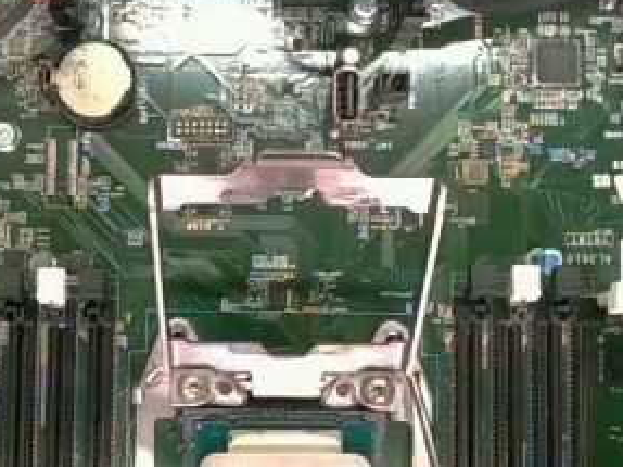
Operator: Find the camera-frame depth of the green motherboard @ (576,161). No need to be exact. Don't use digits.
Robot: Twenty-three centimetres.
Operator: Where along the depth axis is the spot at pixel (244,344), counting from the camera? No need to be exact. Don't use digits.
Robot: Twenty-two centimetres.
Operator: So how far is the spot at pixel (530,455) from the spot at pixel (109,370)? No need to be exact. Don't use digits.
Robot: Eleven centimetres.
